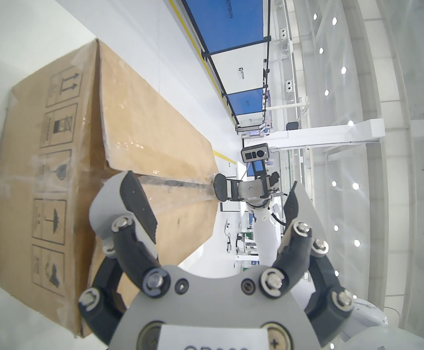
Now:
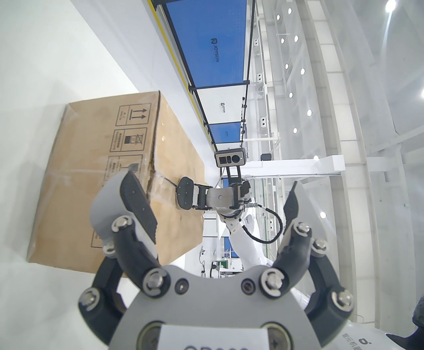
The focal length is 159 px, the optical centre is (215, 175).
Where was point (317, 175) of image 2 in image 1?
[352, 142]
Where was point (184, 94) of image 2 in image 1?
[197, 64]
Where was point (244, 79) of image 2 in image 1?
[264, 35]
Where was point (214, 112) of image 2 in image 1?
[232, 79]
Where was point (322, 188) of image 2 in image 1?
[357, 158]
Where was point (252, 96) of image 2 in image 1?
[275, 56]
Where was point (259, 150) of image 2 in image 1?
[284, 119]
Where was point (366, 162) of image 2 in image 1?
[409, 126]
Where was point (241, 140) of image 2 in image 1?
[264, 109]
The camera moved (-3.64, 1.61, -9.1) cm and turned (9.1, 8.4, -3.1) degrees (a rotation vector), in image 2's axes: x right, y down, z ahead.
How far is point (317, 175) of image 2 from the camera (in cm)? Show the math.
Match in image 1: (352, 142)
Lens distortion: too large to triangulate
Estimated depth ≈ 550.2 cm
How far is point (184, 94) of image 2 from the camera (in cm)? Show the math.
Match in image 1: (197, 64)
Lens distortion: small
Corrected for the turn = (197, 64) rotated by (-9.1, -8.4, 3.1) degrees = (181, 95)
Parallax in x = 181 - 184 = -3 px, too small to triangulate
Estimated depth ≈ 275.4 cm
